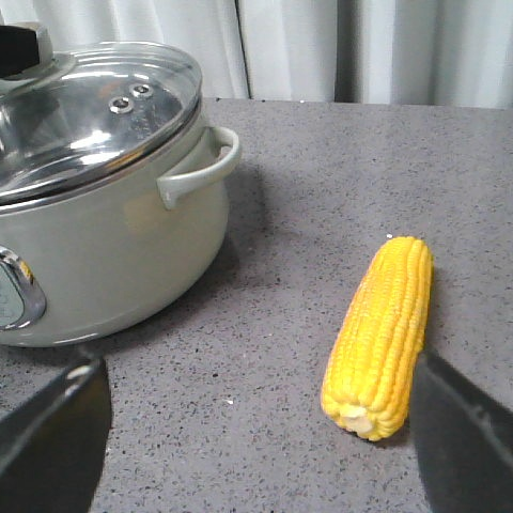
Q1. With the gripper at the image centre, which of its sides is more likely to bump the corn, left or right? Return JSON.
A1. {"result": "right"}

Q2. After spinning the image a half circle, would the corn lie left or right of centre? Return JSON.
A2. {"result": "left"}

